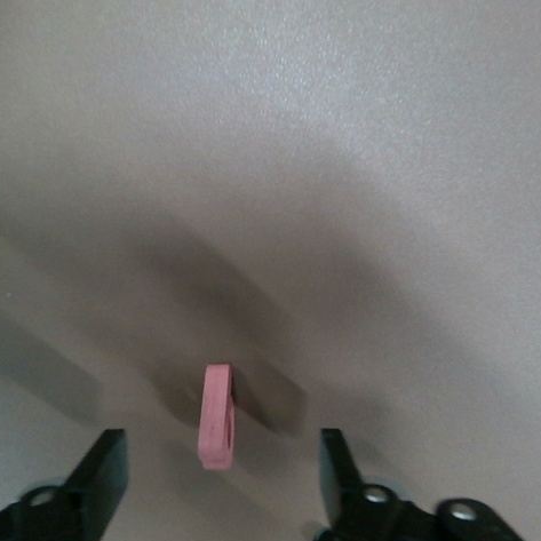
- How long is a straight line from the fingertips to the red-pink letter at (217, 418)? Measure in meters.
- The red-pink letter at (217, 418) is 0.028 m away.
